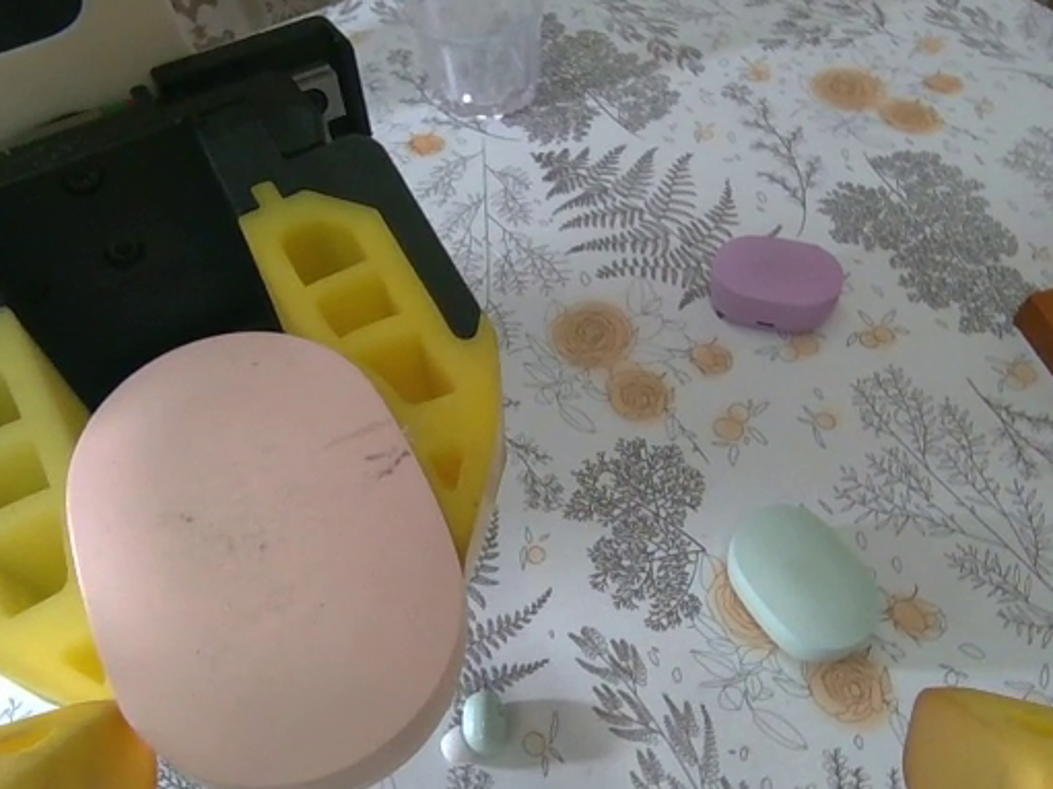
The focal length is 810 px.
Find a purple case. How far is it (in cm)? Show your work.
Pixel: (777, 281)
Edges: (712, 271), (837, 296)
Apparent size = sqrt((837 - 712)^2 + (296 - 271)^2) = 127 px
Actual size ≈ 5.7 cm
Distance from the camera = focal length * actual size / apparent size = 810 * 5.7 / 127 = 36.4 cm
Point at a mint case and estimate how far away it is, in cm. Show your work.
Pixel: (800, 577)
Edges: (741, 523), (865, 647)
Apparent size = sqrt((865 - 741)^2 + (647 - 523)^2) = 175 px
Actual size ≈ 6.0 cm
Distance from the camera = focal length * actual size / apparent size = 810 * 6.0 / 175 = 27.8 cm
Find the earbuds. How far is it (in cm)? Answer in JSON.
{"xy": [481, 724], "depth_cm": 28.0}
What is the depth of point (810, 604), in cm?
28.3
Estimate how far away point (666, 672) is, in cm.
29.9
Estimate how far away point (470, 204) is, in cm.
44.4
